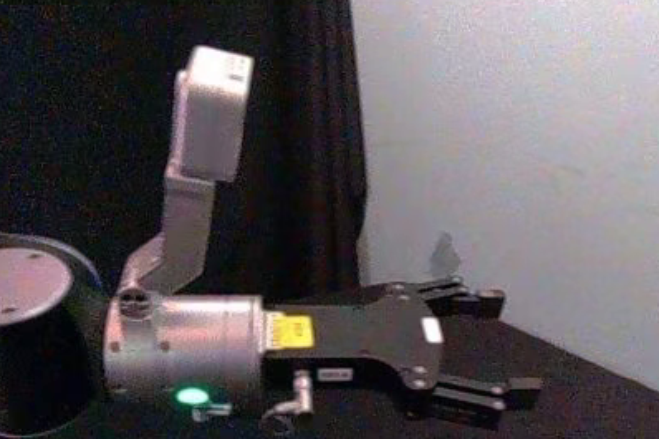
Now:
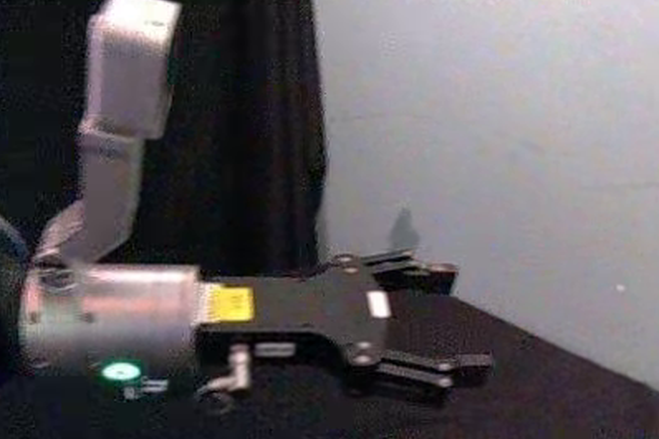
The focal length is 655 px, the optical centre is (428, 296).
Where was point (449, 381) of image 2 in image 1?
[502, 404]
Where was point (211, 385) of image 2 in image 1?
[277, 408]
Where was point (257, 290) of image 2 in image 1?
[317, 318]
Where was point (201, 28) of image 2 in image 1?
hidden
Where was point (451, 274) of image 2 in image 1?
[499, 299]
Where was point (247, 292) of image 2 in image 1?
[308, 320]
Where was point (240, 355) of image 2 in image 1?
[304, 380]
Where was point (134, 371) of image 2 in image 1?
[203, 396]
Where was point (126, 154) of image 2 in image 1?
[204, 196]
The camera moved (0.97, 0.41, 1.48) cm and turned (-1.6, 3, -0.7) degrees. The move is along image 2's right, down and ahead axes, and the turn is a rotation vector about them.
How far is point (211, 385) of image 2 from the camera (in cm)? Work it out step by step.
Match in image 1: (277, 408)
Lens distortion: small
Corrected for the turn = (277, 408) rotated by (1.6, -3, 0.7) degrees = (240, 389)
Shift in x = 240 - 211 = 29 px
Pixels from centre = 240 - 428 = -188 px
Depth = (focal length * move right - pixels from centre * move ahead) / shift = (655 * 0.97 - (-188) * 1.48) / 29 = (635.35 - (-278.24)) / 29 = 913.59 / 29 = 31.5 cm
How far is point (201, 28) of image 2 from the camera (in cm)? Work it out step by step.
Match in image 1: hidden, so can't triangulate
Depth ≈ 87.5 cm
